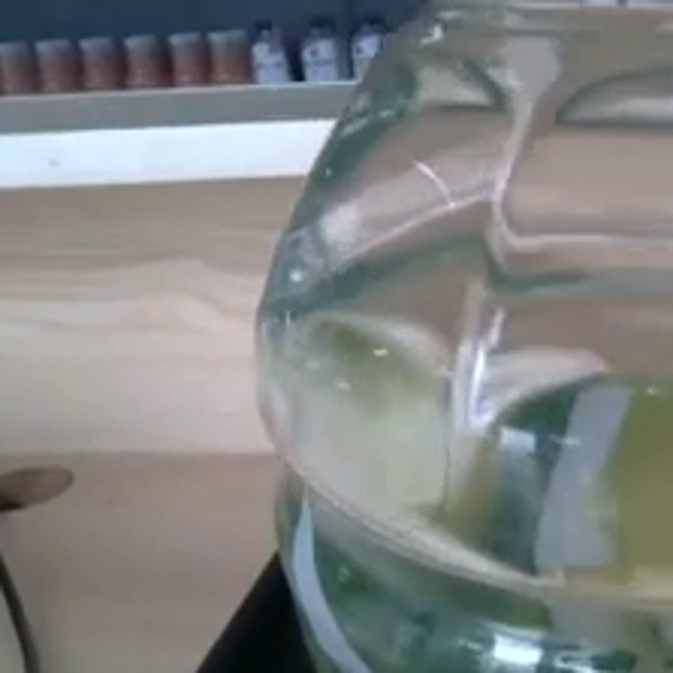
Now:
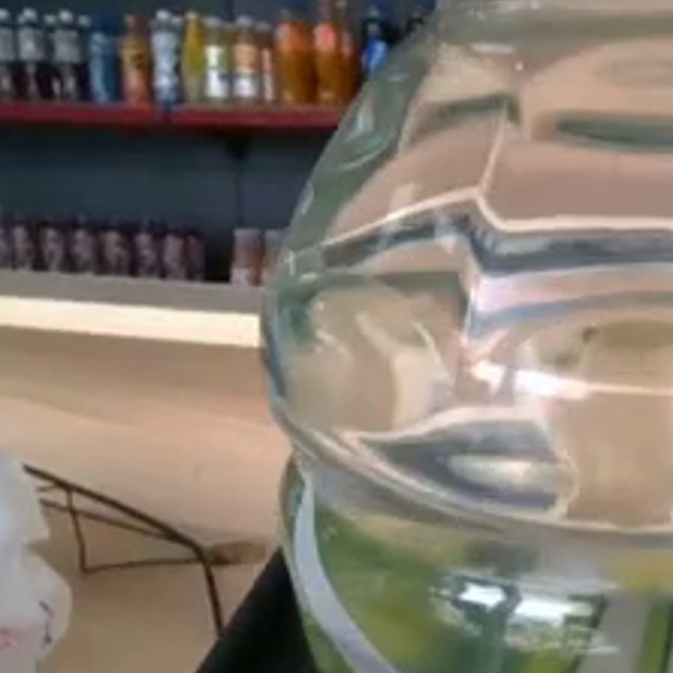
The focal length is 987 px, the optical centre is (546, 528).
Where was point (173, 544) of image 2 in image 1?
out of view
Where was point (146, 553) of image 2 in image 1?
out of view
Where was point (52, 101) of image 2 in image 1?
out of view
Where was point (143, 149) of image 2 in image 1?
out of view
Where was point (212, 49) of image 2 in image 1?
out of view
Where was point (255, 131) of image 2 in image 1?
out of view
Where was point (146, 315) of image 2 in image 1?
out of view
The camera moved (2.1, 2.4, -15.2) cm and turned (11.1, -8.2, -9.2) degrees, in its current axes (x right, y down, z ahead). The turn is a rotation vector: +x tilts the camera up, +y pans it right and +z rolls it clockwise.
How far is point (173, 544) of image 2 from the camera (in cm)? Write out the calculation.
In image 1: out of view, so can't triangulate
Depth by eye ≈ 69.5 cm
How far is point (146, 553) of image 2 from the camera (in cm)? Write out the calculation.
In image 1: out of view, so can't triangulate
Depth by eye ≈ 67.5 cm
